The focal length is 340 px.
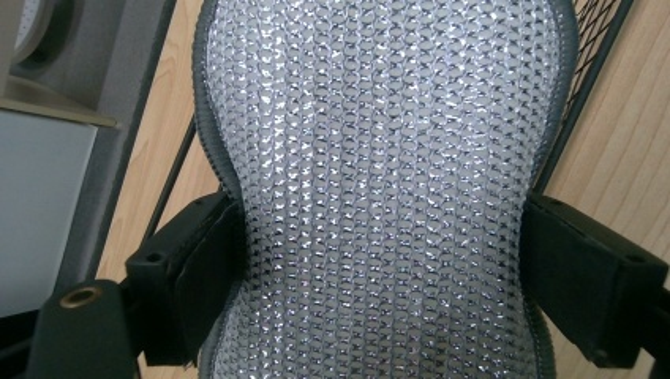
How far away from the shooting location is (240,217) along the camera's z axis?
0.085 metres

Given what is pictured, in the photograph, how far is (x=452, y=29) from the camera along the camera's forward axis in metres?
0.076

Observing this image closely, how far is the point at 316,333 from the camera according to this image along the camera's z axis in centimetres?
8.3

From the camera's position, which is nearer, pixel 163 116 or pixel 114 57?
pixel 163 116

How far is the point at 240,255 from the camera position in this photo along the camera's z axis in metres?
0.085

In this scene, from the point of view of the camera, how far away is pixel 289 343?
0.084 meters

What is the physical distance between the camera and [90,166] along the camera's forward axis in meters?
1.237

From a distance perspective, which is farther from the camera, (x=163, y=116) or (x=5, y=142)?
(x=5, y=142)

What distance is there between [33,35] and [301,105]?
175.0 cm

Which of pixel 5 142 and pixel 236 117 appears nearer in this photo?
pixel 236 117

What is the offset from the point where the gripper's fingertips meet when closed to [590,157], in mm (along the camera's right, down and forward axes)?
(132, -26, 76)

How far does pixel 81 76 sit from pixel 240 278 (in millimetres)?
1558

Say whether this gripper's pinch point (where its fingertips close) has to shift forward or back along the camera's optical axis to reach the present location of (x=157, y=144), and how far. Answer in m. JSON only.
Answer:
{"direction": "forward", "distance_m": 0.218}

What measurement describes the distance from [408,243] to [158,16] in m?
1.306

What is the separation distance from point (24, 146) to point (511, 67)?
53.94 inches

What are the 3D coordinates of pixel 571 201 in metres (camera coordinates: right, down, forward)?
(0.134, 0.007, 0.193)

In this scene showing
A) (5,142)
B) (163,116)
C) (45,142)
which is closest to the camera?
(163,116)

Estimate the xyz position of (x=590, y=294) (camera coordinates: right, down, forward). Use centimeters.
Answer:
(4.9, 2.0, 6.6)

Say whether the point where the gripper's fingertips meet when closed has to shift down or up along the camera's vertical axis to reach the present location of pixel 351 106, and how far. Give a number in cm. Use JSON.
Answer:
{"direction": "up", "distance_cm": 2.6}

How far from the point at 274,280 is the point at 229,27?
60 millimetres

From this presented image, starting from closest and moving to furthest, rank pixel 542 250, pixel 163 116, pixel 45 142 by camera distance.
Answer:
1. pixel 542 250
2. pixel 163 116
3. pixel 45 142

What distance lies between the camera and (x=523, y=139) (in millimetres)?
79

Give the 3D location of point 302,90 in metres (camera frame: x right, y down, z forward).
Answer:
(-0.007, -0.022, 0.078)

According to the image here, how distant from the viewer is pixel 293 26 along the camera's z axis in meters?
0.077

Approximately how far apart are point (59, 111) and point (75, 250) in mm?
515

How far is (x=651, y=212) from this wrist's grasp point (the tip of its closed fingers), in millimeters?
170

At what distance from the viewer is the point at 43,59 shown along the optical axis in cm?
136.1
